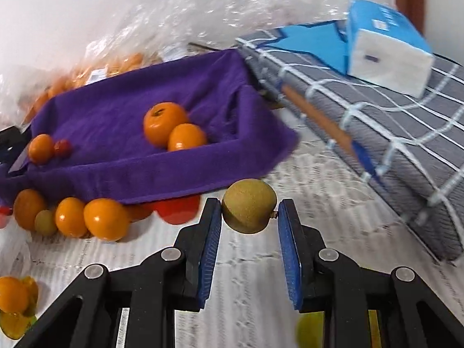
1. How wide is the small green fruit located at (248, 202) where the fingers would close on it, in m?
0.023 m
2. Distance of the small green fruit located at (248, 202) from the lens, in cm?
11.2 cm
